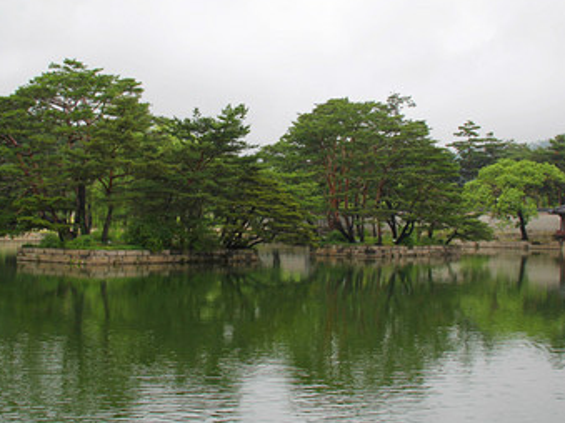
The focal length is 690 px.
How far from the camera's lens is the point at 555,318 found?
2045cm

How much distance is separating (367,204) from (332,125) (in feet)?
23.3

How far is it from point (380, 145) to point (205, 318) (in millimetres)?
33977

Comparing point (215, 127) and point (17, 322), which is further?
point (215, 127)

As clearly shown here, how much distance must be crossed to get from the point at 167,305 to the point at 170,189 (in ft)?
48.5

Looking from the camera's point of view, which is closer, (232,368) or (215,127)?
(232,368)

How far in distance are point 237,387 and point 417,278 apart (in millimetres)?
22291

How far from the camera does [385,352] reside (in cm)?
1502

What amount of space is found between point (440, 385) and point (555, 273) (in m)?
26.9

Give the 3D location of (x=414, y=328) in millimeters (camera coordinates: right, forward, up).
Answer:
(3381, 18161, -3009)

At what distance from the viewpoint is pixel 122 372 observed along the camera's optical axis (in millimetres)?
12462

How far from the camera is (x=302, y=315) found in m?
20.2

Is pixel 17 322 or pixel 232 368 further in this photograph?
pixel 17 322

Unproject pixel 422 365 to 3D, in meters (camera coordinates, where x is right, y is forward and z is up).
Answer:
(2.74, 13.87, -3.01)

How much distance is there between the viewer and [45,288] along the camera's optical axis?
25.1 m

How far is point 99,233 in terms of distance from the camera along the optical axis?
1514 inches

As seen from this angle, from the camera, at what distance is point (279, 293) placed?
1015 inches

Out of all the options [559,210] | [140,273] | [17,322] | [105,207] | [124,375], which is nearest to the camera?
[124,375]

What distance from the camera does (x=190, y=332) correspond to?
1672cm

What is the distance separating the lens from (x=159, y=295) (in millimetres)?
23765

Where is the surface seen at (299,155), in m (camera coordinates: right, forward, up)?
(1.25, 52.12, 4.21)

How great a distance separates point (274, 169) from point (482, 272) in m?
19.8

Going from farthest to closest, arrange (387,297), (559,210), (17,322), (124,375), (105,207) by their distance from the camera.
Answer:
(559,210) → (105,207) → (387,297) → (17,322) → (124,375)
